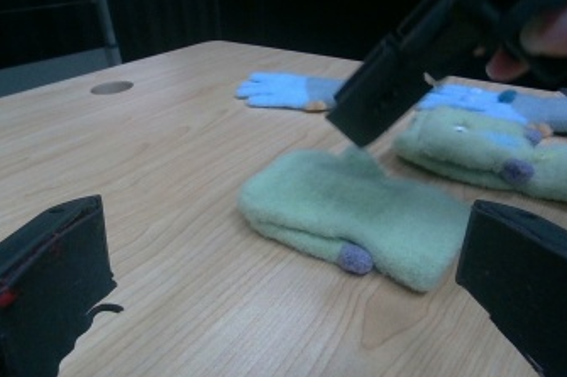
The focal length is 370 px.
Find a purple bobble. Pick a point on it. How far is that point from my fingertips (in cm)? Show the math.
Where the fingertips would meet: at (280, 224), depth ≈ 11.4 cm
Purple bobble: at (354, 257), depth ≈ 16.9 cm
Ahead = object depth - fingertip depth = 16.9 - 11.4 = 5.5 cm
Right of the fingertips ≈ 3.9 cm
Down from the fingertips ≈ 1.9 cm
Distance = √(ahead² + right² + down²) = √(5.5² + 3.9² + 1.9²) = 7.0 cm
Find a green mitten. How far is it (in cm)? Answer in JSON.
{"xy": [322, 203], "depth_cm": 18.7}
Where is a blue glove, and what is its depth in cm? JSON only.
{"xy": [271, 90], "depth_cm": 37.5}
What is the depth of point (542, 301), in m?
0.063
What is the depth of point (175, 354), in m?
0.144
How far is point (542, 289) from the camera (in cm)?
6.3
